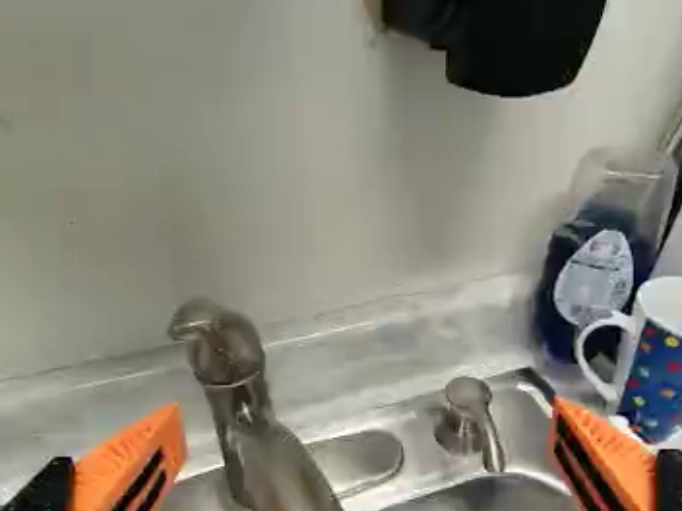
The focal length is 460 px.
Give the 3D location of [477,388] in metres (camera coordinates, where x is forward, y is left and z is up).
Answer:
(0.412, -0.127, -0.123)

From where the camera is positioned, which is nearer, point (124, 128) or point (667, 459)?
point (667, 459)

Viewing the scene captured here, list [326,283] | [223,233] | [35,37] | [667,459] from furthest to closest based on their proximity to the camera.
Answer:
[326,283]
[223,233]
[35,37]
[667,459]

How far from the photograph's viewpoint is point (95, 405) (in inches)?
15.78

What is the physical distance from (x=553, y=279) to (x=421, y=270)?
129 mm

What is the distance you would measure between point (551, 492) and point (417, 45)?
38.8 cm

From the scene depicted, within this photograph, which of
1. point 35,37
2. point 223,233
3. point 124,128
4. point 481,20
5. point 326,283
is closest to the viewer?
point 481,20

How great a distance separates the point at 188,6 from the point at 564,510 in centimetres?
48.0

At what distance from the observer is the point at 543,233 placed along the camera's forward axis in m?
0.472

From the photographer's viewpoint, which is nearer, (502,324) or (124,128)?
(124,128)

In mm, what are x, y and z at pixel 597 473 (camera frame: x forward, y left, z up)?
(132, -79, -67)

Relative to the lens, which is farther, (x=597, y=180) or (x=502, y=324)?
(x=502, y=324)

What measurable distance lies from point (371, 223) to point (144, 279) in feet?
0.636

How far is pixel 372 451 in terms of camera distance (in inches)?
16.45

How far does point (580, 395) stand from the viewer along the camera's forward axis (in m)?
0.461

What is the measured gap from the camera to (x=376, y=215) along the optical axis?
0.411 metres

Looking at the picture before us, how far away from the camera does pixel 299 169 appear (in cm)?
37.0

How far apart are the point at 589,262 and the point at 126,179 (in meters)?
0.384

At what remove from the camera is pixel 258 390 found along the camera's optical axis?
315mm

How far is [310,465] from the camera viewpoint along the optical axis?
0.201 metres

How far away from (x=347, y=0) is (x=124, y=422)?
387mm

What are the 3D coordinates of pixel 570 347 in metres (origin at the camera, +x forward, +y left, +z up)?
(0.456, -0.236, -0.095)

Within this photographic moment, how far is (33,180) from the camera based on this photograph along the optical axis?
32.1 cm
